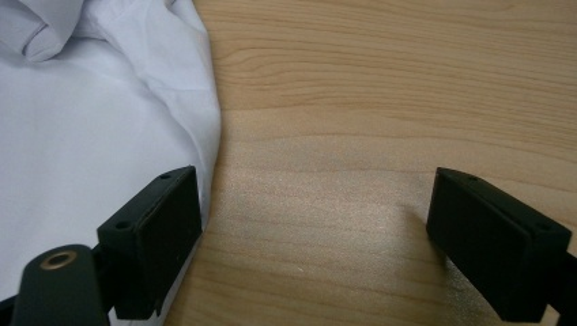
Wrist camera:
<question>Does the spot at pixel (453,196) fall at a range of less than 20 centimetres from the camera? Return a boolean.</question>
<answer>True</answer>
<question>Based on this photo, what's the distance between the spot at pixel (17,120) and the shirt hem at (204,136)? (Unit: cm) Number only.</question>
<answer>8.3</answer>
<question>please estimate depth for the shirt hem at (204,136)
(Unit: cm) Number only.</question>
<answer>10.9</answer>
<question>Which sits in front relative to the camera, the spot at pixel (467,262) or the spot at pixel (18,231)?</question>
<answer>spot at pixel (467,262)</answer>
